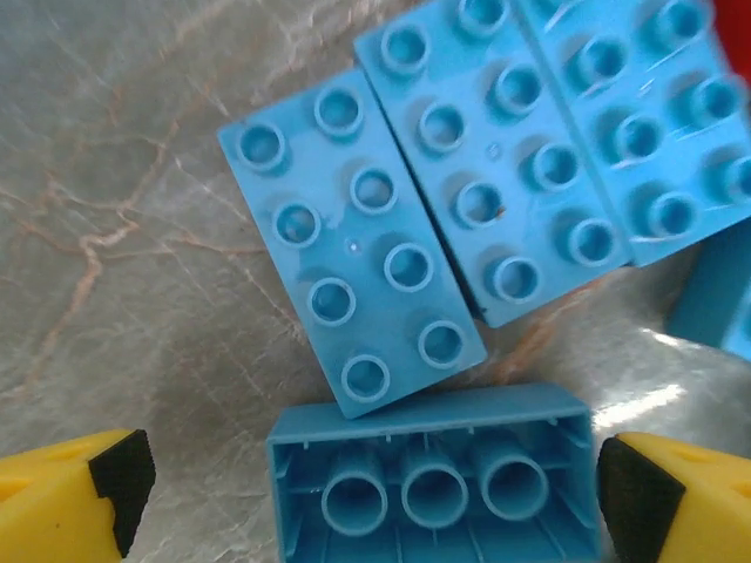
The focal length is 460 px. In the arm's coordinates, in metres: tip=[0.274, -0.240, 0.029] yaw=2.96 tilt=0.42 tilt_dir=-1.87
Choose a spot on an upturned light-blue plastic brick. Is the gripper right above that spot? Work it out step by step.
Upturned light-blue plastic brick: pixel (427, 463)
Where the gripper would land: (375, 453)
Gap right in the picture: about 0.009 m
Gap up in the picture: about -0.001 m
Picture right, in the arm's axes = (cos(yaw), sin(yaw)) = (cos(2.96), sin(2.96)) = (-0.984, 0.181)
Picture up, in the arm's axes = (-sin(yaw), cos(yaw)) = (-0.181, -0.984)
Move = gap right * picture right + gap up * picture up = 0.009 * (-0.984, 0.181) + (-0.001) * (-0.181, -0.984) = (-0.009, 0.003) m
Target = tip + move = (0.274, -0.240) + (-0.009, 0.003) = (0.265, -0.237) m
Distance to move = sqrt((-0.009)^2 + 0.003^2) = 0.009 m
Lined up (within 0.02 m)? 0.009 < 0.02, so yes
